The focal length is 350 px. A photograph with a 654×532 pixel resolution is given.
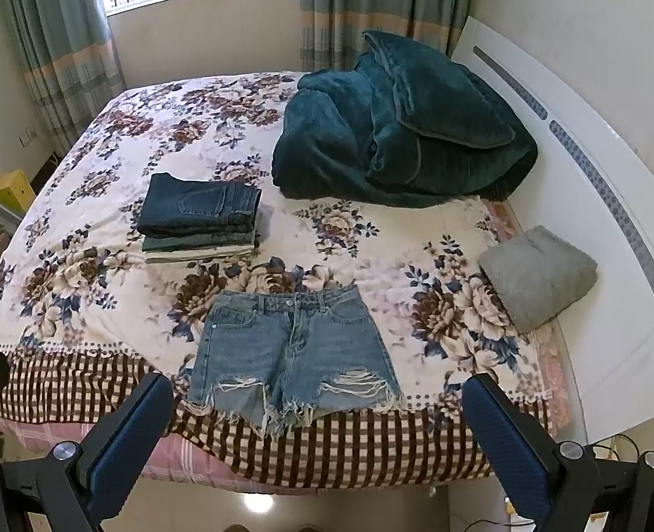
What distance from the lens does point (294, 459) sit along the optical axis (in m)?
0.657

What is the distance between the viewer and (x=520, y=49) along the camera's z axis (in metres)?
1.076

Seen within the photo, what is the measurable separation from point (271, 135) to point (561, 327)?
4.222 ft

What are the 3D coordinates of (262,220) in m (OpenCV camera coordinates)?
(-0.204, -0.144, 1.069)

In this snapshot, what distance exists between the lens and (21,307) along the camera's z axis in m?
0.800

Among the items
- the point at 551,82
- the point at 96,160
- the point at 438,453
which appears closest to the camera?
the point at 438,453

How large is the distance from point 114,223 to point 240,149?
0.561m

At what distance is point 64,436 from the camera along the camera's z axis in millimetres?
609

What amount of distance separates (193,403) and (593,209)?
1.200 m

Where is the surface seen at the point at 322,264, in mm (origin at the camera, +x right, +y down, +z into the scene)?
(-12, -3, 974)

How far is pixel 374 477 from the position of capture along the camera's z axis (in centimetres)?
65.4

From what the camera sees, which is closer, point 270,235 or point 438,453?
point 438,453

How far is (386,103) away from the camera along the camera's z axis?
3.464ft

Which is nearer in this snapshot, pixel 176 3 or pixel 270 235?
pixel 270 235

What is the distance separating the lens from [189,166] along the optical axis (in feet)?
3.997

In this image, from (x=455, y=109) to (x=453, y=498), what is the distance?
4.426 ft

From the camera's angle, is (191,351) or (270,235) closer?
(191,351)

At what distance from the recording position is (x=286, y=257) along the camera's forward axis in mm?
984

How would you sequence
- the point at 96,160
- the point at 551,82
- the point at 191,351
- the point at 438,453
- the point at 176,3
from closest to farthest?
1. the point at 438,453
2. the point at 191,351
3. the point at 551,82
4. the point at 96,160
5. the point at 176,3

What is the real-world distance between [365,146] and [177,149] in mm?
787

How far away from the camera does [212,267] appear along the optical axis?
3.097 ft

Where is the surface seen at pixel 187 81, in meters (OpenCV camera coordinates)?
(-0.817, -1.099, 1.711)

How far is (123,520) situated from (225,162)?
1.445m
